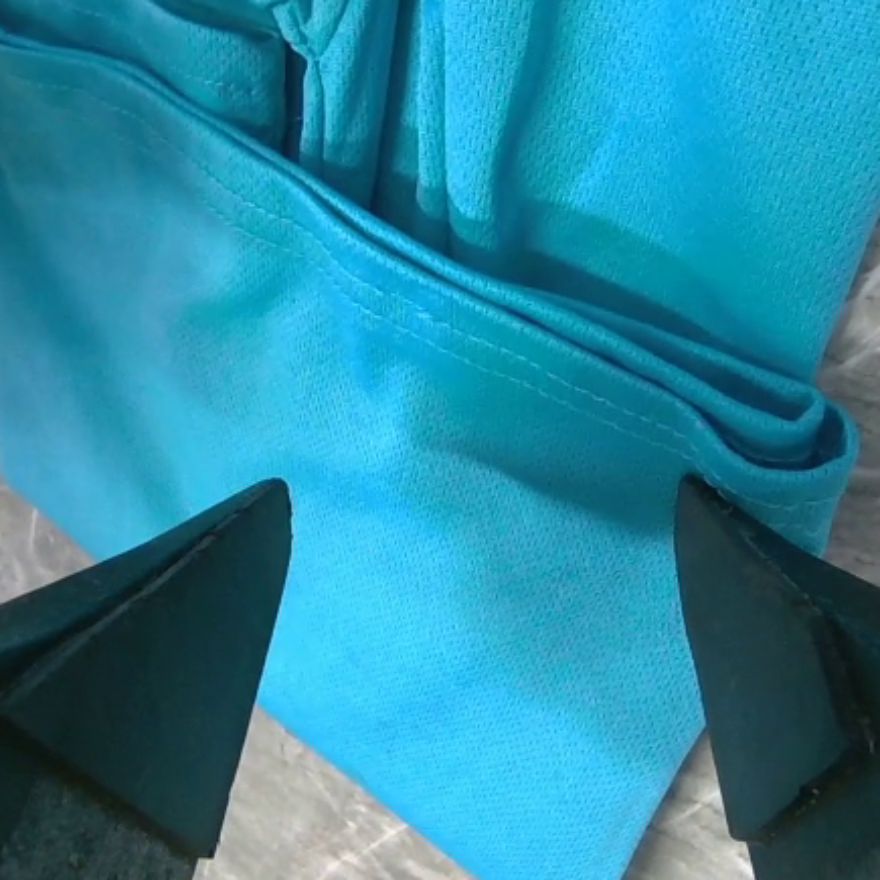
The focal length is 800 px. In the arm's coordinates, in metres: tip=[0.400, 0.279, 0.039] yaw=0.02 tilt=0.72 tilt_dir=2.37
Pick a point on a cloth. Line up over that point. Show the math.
Cloth: at (458, 227)
Going straight down, the gripper lands at: (501, 482)
Error right in the image ≈ -0.009 m
Error up in the image ≈ 0.048 m
Image right, in the arm's axes = (cos(yaw), sin(yaw)) = (cos(0.02), sin(0.02)) = (1.000, 0.020)
Image up, in the arm's axes = (-sin(yaw), cos(yaw)) = (-0.020, 1.000)
Move = error right * image right + error up * image up = -0.009 * (1.000, 0.020) + 0.048 * (-0.020, 1.000) = (-0.010, 0.048) m
New position = tip + move = (0.400, 0.279) + (-0.010, 0.048) = (0.390, 0.327) m
Distance to move = sqrt((-0.010)^2 + 0.048^2) = 0.049 m
Lined up before the move (within 0.02 m)? 0.049 >= 0.02, so no
